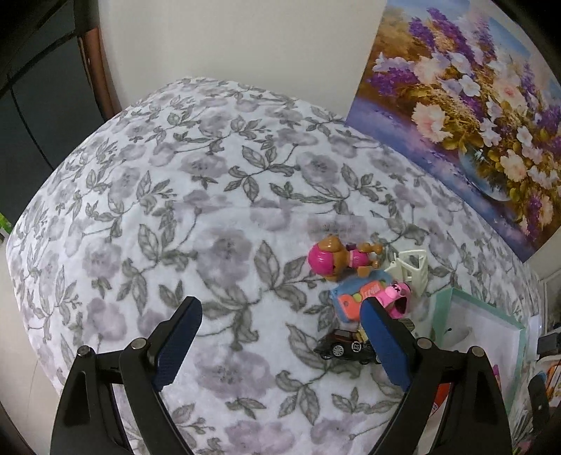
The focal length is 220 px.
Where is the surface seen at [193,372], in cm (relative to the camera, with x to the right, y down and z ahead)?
(-8.3, 12.6, 16.5)

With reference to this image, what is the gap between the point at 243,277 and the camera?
21.5cm

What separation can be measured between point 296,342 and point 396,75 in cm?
43.2

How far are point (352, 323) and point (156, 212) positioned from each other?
0.857 feet

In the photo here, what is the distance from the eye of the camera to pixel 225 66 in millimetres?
412

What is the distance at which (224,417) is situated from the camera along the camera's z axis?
5.82 inches

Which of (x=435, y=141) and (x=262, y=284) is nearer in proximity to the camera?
(x=262, y=284)

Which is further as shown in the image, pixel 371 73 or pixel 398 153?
pixel 398 153

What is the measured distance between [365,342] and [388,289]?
0.052 meters

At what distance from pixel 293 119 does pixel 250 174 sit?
0.169 meters

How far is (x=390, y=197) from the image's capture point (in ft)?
0.952

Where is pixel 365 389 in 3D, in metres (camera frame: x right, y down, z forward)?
(0.088, 0.153, 0.171)

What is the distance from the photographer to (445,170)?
313mm

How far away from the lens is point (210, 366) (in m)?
0.171

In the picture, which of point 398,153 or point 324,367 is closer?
point 324,367

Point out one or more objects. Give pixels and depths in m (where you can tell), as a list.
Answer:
- floral painting [473,116]
- black toy car [345,347]: 0.164 m

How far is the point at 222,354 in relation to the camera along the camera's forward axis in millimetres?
178

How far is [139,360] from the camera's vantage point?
0.186ft
